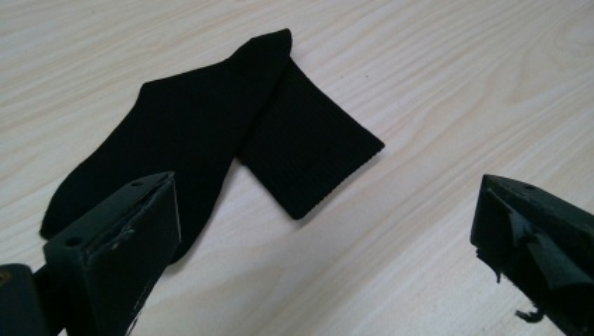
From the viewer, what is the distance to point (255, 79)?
7.91 inches

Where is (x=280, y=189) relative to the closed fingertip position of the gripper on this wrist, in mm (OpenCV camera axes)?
(-19, 5, 62)

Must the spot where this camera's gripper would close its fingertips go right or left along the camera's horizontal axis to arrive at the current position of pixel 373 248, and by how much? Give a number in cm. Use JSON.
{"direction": "right", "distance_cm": 3.4}

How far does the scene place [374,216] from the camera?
180 mm

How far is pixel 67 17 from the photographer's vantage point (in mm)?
229

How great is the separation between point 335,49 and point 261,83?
69 millimetres

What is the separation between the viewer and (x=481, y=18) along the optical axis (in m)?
0.25

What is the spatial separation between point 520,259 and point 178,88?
0.20m

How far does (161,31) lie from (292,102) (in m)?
0.12

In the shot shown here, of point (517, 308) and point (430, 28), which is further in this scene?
point (430, 28)

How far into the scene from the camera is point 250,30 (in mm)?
233

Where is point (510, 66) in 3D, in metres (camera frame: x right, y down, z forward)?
(0.164, -0.079, 0.232)

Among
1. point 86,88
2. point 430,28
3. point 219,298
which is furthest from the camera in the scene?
point 430,28

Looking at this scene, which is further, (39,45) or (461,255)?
(39,45)

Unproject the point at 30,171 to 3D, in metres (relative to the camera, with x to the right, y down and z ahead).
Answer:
(-0.159, 0.002, 0.180)

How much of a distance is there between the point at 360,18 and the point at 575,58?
0.17 meters

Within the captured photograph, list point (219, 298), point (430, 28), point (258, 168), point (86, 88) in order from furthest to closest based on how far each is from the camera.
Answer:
point (430, 28) → point (86, 88) → point (258, 168) → point (219, 298)

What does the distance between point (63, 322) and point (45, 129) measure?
18.4cm

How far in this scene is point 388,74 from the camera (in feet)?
0.73

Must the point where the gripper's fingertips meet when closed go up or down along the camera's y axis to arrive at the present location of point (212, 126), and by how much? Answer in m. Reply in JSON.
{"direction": "up", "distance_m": 0.033}

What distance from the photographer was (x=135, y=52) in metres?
0.22

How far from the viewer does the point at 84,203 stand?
0.16 metres

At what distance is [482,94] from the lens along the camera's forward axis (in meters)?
0.22

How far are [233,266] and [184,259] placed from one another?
0.088ft

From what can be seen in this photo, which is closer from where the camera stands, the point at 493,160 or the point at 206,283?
the point at 206,283

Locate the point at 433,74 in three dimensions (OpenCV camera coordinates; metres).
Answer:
(0.101, -0.069, 0.225)

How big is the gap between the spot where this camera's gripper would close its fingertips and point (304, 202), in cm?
5.8
